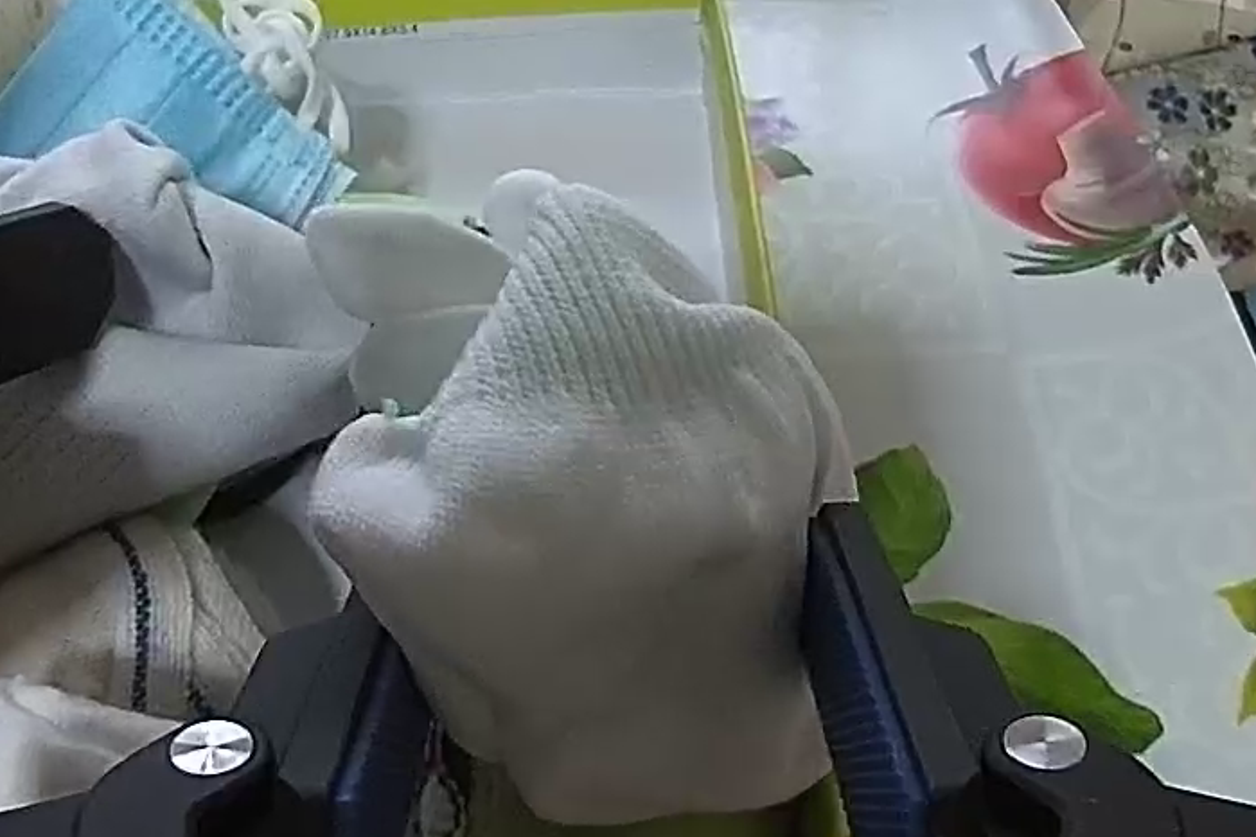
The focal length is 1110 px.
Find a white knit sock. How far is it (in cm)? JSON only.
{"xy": [577, 539], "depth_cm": 9.0}
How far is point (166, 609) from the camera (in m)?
0.12
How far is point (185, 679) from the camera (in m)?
0.12
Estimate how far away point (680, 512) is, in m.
0.09
